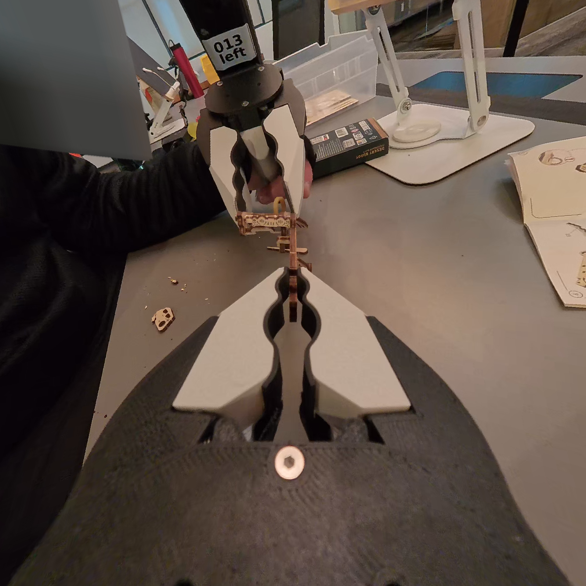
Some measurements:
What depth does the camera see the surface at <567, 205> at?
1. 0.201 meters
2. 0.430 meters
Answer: 1
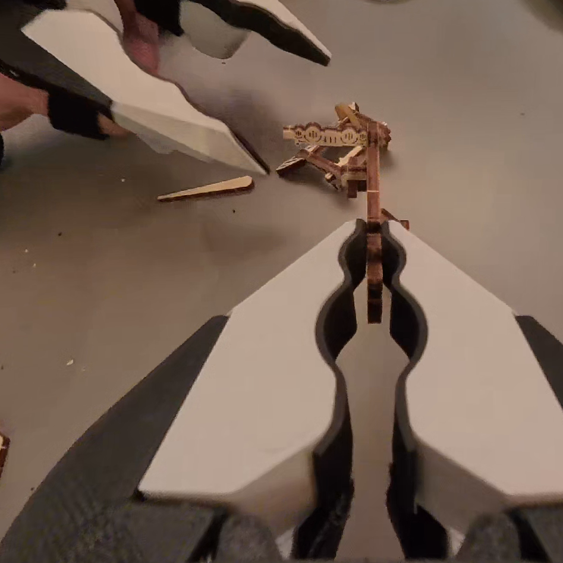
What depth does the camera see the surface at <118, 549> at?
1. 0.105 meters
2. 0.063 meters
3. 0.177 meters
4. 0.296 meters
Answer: 2
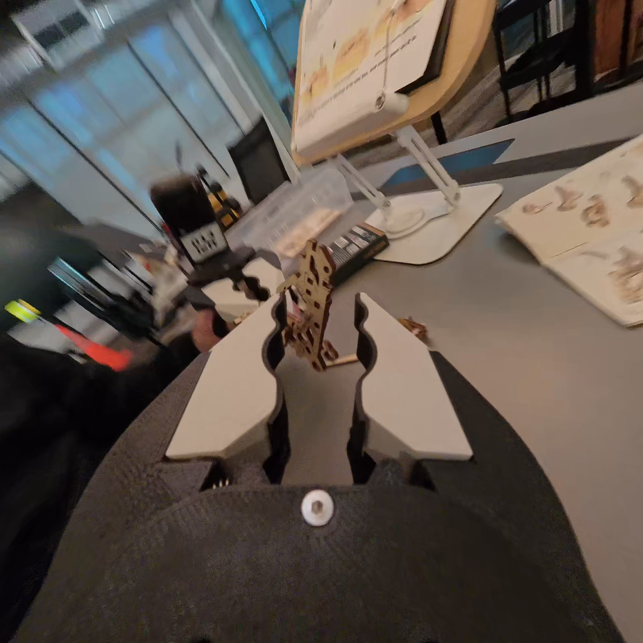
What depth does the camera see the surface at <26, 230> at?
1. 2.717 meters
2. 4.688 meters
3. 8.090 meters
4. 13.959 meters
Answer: 1
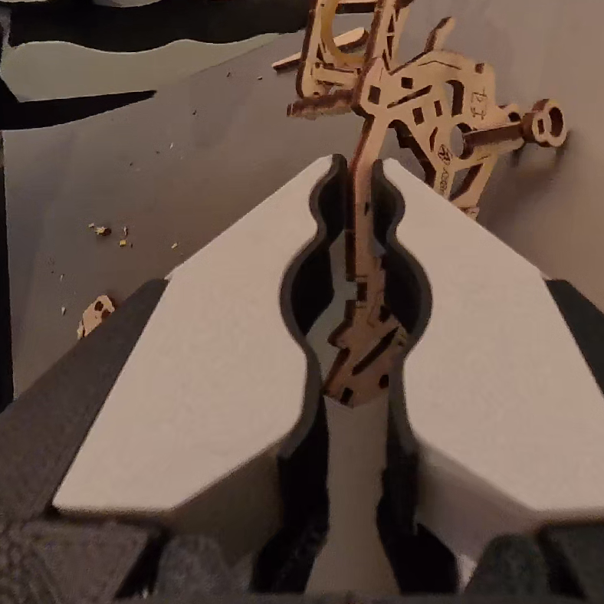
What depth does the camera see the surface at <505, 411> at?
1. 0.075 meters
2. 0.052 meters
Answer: 1
